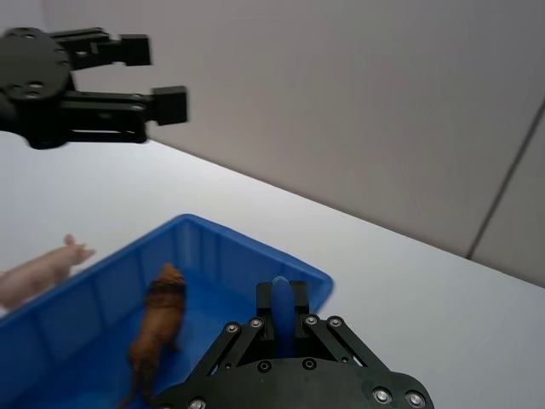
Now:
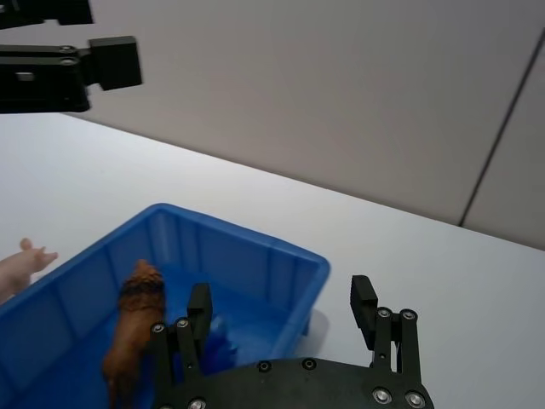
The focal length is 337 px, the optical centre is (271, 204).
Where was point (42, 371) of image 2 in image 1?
[75, 351]
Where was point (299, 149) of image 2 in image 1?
[317, 172]
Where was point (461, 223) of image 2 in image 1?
[469, 256]
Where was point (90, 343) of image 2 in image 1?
[117, 333]
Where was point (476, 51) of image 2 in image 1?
[487, 96]
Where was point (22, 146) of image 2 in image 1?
[66, 150]
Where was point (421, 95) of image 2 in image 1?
[435, 131]
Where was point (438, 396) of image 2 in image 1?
out of view
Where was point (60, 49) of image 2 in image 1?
[131, 96]
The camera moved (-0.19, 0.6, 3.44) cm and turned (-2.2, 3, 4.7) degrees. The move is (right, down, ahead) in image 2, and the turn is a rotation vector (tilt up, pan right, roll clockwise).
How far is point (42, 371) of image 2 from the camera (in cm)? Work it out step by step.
In image 1: (75, 351)
Lens distortion: small
Corrected for the turn = (75, 351) rotated by (2.2, -3, -4.7) degrees = (67, 357)
Disparity in x = 67 - 42 = 25 px
Pixels from centre = 67 - 271 = -204 px
Depth = (focal length * move right - pixels from centre * move ahead) / disparity = (337 * (-0.19) - (-204) * 3.44) / 25 = (-64.03 - (-701.76)) / 25 = 637.73 / 25 = 25.5 cm
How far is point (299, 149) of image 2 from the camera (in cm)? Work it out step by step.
In image 1: (317, 172)
Lens distortion: small
Corrected for the turn = (317, 172) rotated by (2.2, -3, -4.7) degrees = (296, 156)
Disparity in y = 156 - 149 = 7 px, too small to triangulate
Depth ≈ 51.2 cm
